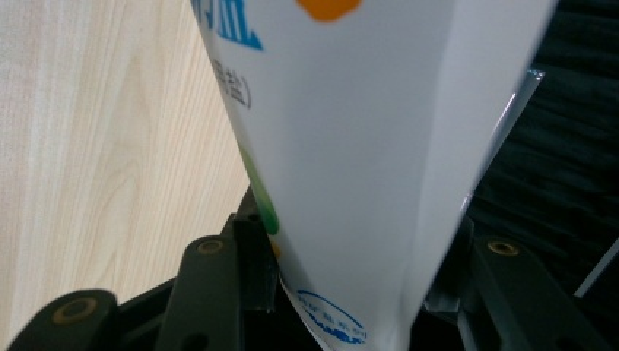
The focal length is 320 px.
| the pouch at (351, 163) distance from lens | 0.060 m. |
| point (234, 262) camera distance | 0.066 m. |
| nearest pick (point (132, 103), point (18, 182)) | Point (18, 182). |
| farther of point (170, 59) and point (47, 231) | Point (170, 59). |
| point (130, 120) distance to camera | 0.211 m. |
| real distance point (234, 262) to point (170, 59) | 0.200 m. |
